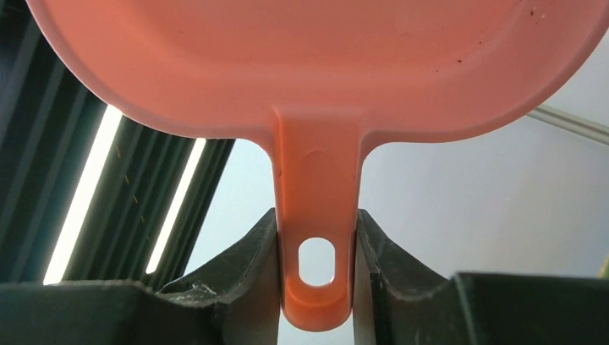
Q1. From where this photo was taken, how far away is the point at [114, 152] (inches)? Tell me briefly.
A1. 99.4 inches from the camera.

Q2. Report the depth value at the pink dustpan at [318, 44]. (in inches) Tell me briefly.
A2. 4.3 inches or so.

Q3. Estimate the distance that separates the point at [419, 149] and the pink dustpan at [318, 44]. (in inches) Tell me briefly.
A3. Around 34.0 inches.

